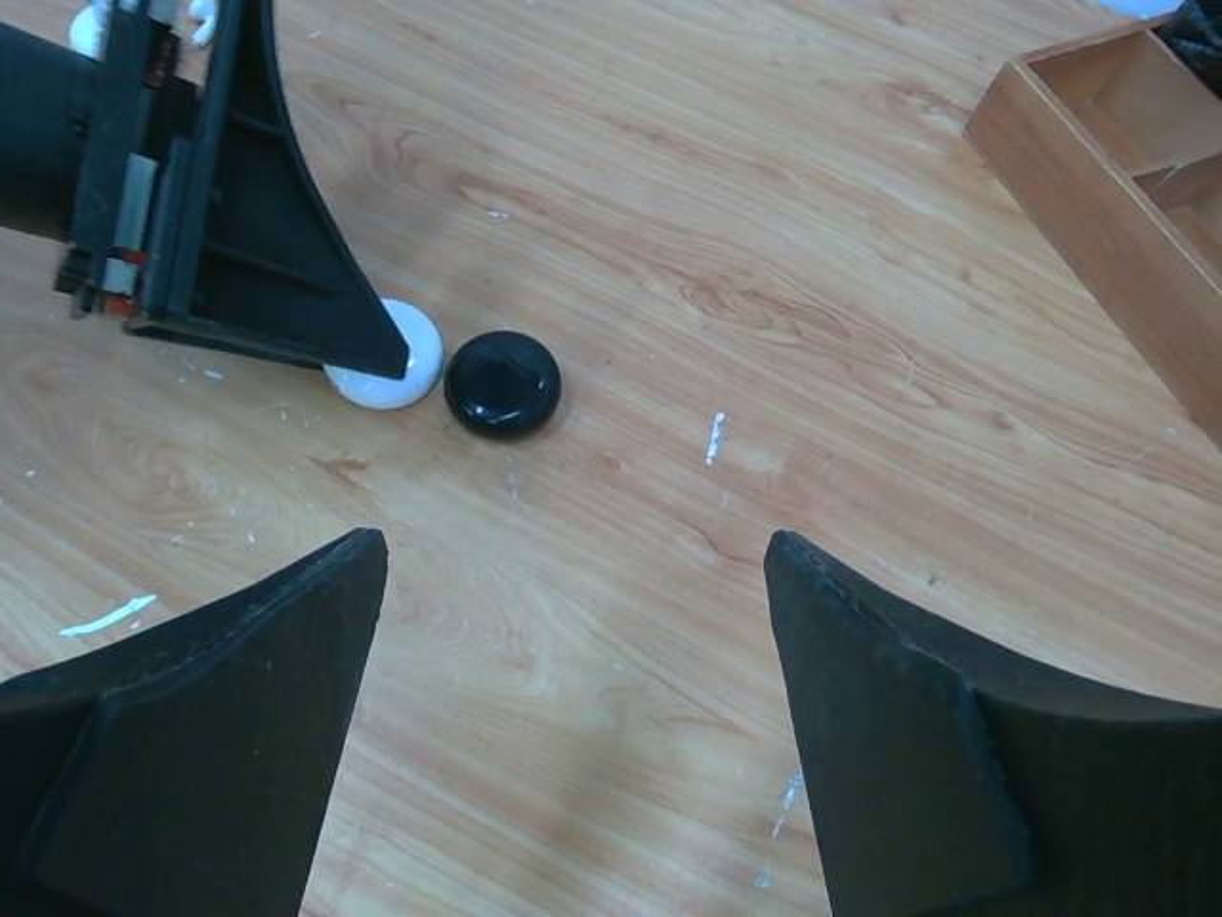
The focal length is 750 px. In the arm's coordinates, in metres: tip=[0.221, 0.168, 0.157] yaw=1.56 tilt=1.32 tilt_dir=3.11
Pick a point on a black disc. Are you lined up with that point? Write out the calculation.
Black disc: pixel (503, 377)
Where the gripper would land if it went straight down: (559, 675)
Gap right in the image ≈ -0.026 m
Gap up in the image ≈ 0.116 m
Image right, in the arm's axes = (cos(yaw), sin(yaw)) = (cos(1.56), sin(1.56)) = (0.011, 1.000)
Image up, in the arm's axes = (-sin(yaw), cos(yaw)) = (-1.000, 0.011)
Move = gap right × image right + gap up × image up = -0.026 × (0.011, 1.000) + 0.116 × (-1.000, 0.011) = (-0.116, -0.025) m
New position = tip + move = (0.221, 0.168) + (-0.116, -0.025) = (0.105, 0.143) m
Length of the move = √((-0.116)² + (-0.025)²) = 0.119 m
Lined up (within 0.02 m)? 0.119 ≥ 0.02, so no
